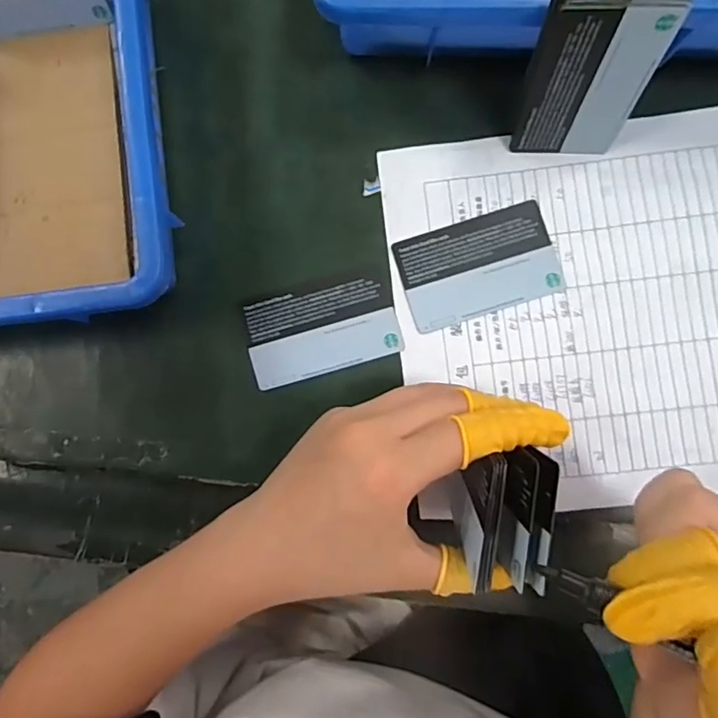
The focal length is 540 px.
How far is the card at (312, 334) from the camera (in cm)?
30.2
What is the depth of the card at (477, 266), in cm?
30.2
